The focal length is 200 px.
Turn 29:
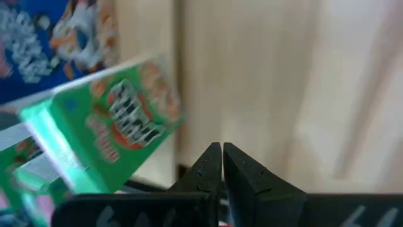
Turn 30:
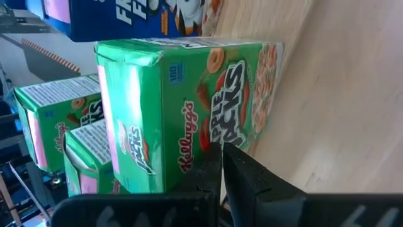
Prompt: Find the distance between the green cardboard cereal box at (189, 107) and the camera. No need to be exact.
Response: 83 mm

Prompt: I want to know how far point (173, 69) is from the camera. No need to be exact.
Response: 71 mm

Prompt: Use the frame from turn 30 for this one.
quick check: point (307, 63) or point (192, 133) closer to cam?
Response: Point (192, 133)

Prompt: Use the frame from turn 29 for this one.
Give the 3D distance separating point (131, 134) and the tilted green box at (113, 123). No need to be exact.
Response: 18 mm

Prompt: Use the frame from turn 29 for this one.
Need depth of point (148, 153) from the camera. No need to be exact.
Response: 175 mm

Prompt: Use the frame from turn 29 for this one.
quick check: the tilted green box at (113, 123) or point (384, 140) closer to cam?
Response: The tilted green box at (113, 123)

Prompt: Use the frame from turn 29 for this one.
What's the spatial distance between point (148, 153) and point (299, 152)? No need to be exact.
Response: 186 mm

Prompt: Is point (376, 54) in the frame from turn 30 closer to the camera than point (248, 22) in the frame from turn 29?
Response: Yes

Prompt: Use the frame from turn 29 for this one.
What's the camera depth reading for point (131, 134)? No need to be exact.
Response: 162 mm

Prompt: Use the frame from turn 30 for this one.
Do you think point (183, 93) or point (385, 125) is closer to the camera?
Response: Point (183, 93)

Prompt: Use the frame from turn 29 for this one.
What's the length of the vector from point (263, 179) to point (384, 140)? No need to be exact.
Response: 229 mm

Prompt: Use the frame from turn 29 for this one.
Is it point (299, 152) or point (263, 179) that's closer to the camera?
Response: Point (263, 179)

